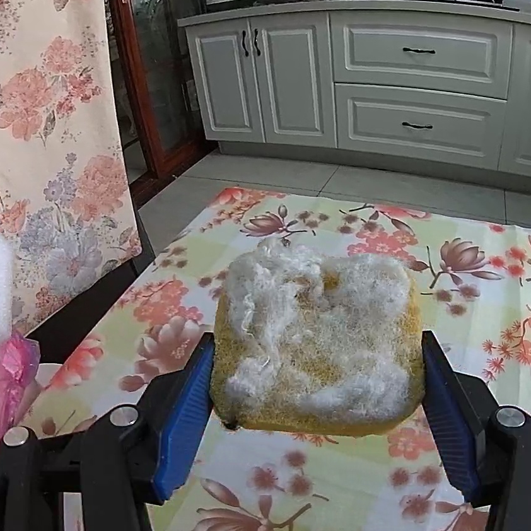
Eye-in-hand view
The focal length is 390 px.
Q1. Looking at the picture, what's the actual width of the worn yellow sponge at (317, 340)?
A1. I'd say 5.5cm.

